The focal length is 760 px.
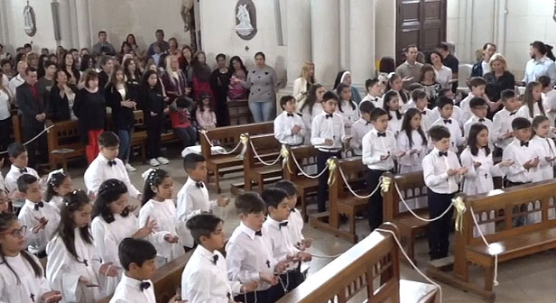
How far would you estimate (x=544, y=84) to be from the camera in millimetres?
9909

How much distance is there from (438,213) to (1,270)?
171 inches

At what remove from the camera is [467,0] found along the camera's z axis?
1450cm

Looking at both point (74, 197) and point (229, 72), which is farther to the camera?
point (229, 72)

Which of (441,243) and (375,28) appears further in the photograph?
(375,28)

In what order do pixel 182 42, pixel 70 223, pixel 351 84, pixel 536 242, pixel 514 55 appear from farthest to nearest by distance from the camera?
1. pixel 182 42
2. pixel 514 55
3. pixel 351 84
4. pixel 536 242
5. pixel 70 223

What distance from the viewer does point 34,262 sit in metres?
4.69

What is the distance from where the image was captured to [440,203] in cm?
731

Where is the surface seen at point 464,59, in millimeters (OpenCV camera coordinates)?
(3562, -1766, 14817)

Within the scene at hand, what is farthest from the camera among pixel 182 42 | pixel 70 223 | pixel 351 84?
pixel 182 42

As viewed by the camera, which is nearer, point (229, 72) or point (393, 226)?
point (393, 226)

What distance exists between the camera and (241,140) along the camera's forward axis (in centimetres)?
992

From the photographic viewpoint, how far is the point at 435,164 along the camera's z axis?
7.20 m

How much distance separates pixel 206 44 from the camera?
47.5 ft

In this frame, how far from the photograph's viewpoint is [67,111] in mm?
11579

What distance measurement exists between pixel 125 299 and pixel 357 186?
505cm

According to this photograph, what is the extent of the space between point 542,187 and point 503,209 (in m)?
0.42

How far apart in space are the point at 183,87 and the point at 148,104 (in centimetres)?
136

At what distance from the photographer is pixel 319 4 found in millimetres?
12205

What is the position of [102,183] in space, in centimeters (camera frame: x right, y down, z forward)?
(-152, 28, 651)

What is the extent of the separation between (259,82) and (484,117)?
5.07m

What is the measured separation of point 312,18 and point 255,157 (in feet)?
11.2

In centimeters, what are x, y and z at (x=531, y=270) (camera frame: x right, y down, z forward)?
(237, 111, 720)
